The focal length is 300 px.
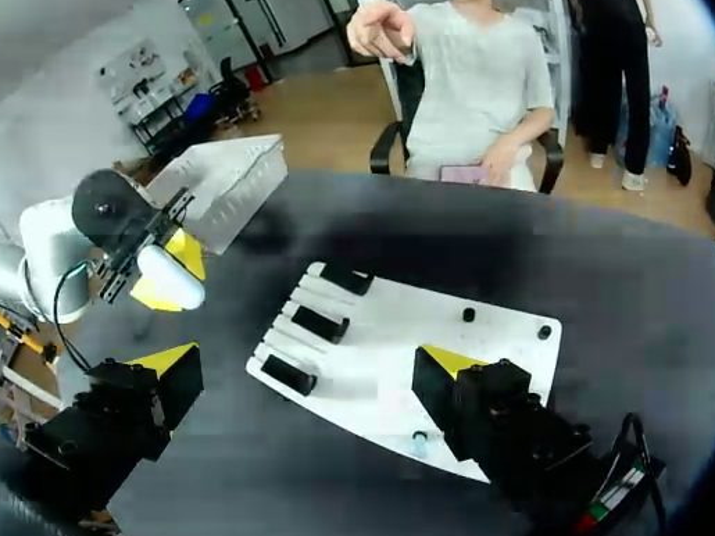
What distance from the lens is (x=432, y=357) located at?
9.9 centimetres

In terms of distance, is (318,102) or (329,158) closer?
(329,158)

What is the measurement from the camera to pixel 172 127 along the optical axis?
317.2cm

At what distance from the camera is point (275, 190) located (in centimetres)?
51.0

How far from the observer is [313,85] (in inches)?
130.08

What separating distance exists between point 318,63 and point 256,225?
4.325 m

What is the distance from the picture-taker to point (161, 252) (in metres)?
0.166

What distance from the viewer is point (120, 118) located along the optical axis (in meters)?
2.632

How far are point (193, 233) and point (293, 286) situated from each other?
0.584 feet

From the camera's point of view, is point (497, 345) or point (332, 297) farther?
point (332, 297)

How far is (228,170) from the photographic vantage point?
61.6cm

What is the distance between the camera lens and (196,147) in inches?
24.00

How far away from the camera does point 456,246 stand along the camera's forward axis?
0.334 metres

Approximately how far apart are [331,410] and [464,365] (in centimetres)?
20.0

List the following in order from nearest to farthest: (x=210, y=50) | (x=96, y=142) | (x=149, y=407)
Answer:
(x=149, y=407), (x=96, y=142), (x=210, y=50)

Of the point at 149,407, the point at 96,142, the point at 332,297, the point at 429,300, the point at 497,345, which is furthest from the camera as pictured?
the point at 96,142

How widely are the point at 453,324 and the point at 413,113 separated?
849 mm

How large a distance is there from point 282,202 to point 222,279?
0.169 metres

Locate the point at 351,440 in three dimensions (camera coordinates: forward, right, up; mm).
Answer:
(235, 0, -158)

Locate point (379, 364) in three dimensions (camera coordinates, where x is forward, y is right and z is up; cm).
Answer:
(26.9, 2.3, -9.1)

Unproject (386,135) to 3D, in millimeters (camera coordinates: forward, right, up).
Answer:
(876, 103, 422)

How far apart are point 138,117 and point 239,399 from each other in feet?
13.653

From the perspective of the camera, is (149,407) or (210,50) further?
(210,50)
